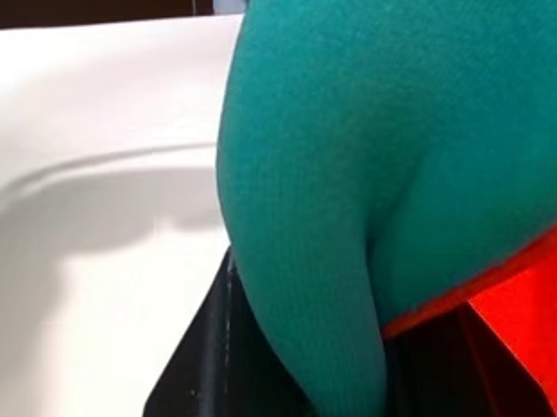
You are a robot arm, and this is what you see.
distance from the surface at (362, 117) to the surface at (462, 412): 2.6cm
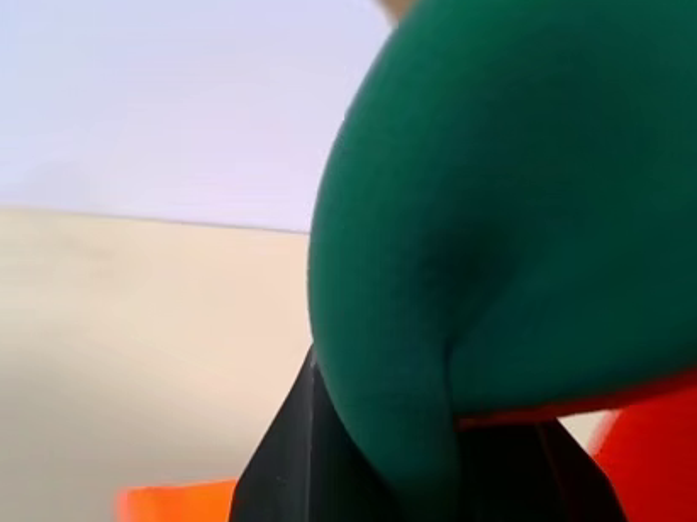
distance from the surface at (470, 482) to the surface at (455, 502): 0.3cm
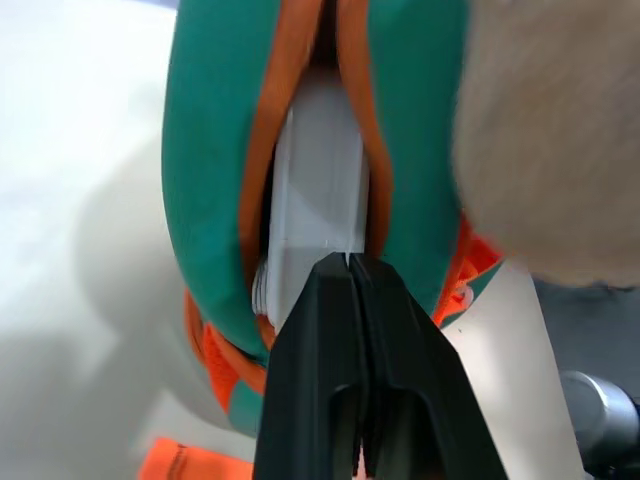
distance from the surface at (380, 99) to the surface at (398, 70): 0.7cm
